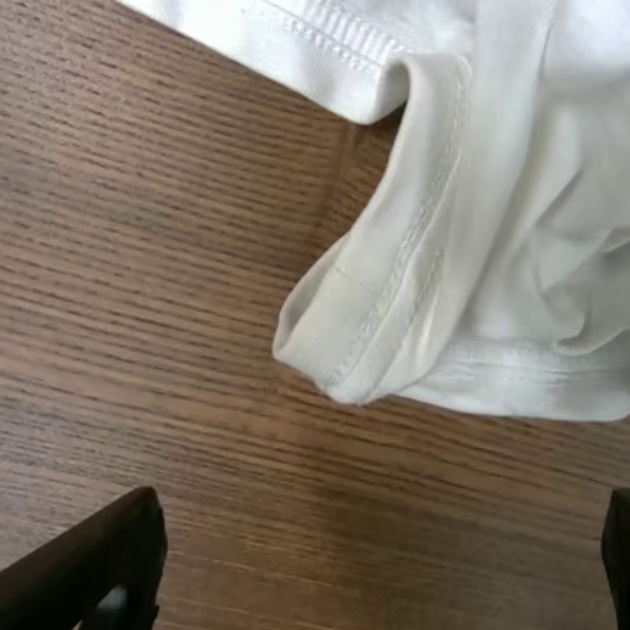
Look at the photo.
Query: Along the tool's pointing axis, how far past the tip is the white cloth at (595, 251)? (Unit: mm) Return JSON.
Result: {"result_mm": 52}
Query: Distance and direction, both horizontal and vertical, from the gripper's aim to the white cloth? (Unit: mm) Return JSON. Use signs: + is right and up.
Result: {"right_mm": 48, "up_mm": 29}
